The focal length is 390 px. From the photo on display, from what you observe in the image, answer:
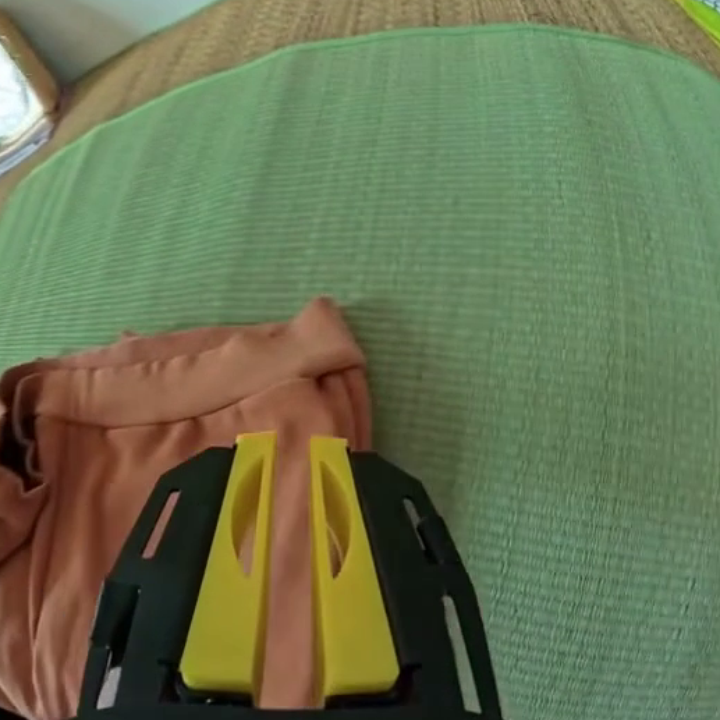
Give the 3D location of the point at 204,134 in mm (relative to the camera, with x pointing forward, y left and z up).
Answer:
(390, 161, 263)

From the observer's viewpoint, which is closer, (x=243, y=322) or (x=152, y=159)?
(x=243, y=322)

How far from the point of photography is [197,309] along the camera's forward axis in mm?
316

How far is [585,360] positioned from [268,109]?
1.214 ft

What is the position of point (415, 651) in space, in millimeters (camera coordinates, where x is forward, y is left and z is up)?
(56, -12, -50)

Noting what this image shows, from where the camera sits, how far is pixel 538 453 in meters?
0.219

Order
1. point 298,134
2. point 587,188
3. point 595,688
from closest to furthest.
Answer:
point 595,688 < point 587,188 < point 298,134

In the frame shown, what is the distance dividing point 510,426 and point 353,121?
28.8cm

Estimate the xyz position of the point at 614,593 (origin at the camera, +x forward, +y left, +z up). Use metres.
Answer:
(0.179, -0.159, -0.125)

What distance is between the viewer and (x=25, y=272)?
0.457m

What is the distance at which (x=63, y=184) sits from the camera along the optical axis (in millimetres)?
492

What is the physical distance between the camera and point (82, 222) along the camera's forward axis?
428 millimetres

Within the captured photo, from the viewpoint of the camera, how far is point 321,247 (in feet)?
0.984

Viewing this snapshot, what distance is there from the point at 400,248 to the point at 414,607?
0.828 ft

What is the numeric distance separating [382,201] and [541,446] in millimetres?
207

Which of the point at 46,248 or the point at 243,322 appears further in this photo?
the point at 46,248

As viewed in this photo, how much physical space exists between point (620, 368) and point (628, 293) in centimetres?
5.3

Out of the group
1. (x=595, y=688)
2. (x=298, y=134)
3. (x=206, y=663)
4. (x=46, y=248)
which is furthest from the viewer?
(x=46, y=248)

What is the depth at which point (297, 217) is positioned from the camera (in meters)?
0.316

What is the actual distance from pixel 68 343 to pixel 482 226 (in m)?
0.428

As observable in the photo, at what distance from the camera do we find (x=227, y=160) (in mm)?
363

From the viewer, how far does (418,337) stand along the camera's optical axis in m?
0.259

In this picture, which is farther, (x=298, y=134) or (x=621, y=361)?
(x=298, y=134)
